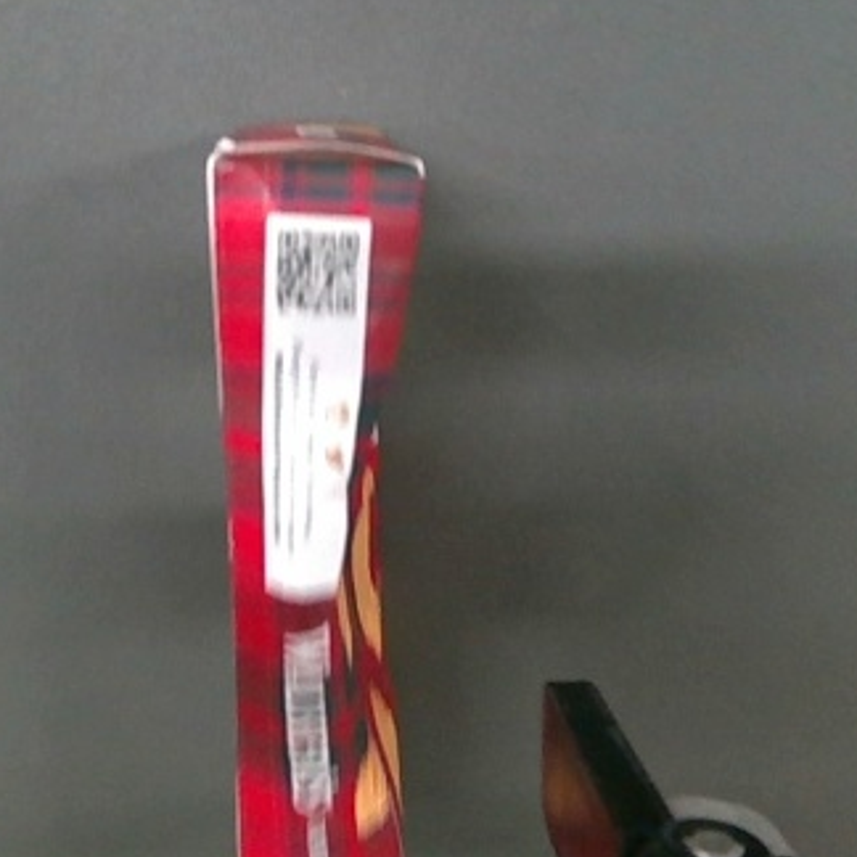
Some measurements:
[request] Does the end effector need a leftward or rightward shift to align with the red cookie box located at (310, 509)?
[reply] The answer is right.
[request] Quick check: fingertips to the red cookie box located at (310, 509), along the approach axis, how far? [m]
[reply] 0.038 m.
